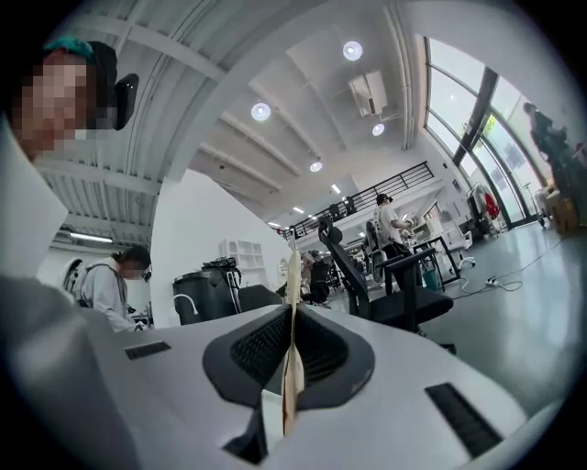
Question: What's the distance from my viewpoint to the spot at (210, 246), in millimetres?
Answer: 2355 mm, roughly.

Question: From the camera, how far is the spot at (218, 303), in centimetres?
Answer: Roughly 111.3 cm.

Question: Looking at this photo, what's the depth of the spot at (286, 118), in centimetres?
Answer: About 394.5 cm.

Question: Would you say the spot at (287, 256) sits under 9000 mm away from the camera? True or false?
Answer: True

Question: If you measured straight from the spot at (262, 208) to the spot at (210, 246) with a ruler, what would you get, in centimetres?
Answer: ~566.7 cm

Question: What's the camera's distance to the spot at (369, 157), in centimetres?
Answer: Looks like 521.0 cm.

